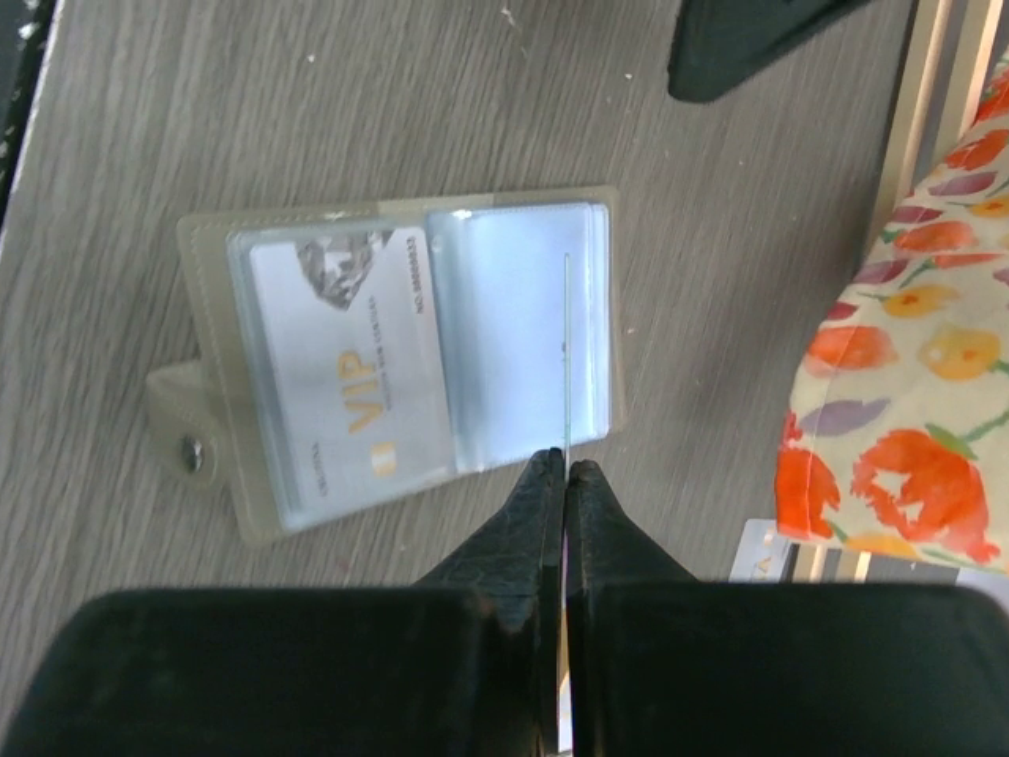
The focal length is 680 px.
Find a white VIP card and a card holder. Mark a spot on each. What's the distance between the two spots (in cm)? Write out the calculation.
White VIP card: pixel (358, 432), depth ≈ 22.5 cm
Card holder: pixel (409, 343), depth ≈ 22.8 cm
Gap across the image ≈ 3.4 cm
Depth gap = 22.8 - 22.5 = 0.3 cm
Distance = sqrt(gap across the image^2 + depth gap^2) = sqrt(3.4^2 + 0.3^2) = 3.4 cm
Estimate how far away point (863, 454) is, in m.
0.24
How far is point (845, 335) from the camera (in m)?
0.27
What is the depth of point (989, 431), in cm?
21.3
